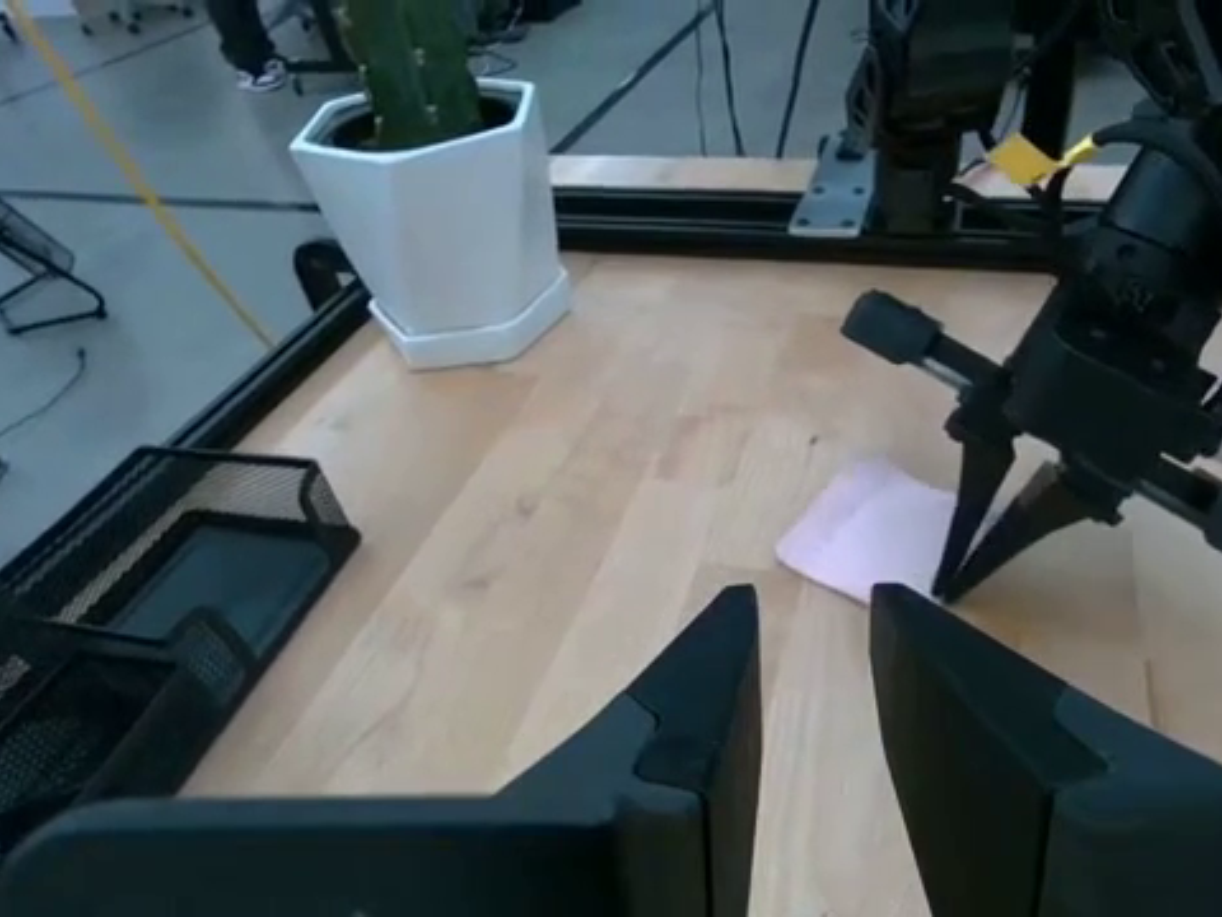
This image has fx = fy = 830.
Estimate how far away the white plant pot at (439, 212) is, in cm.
48.5
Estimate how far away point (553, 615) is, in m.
0.366
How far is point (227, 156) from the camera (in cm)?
336.0
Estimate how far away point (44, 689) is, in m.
0.322
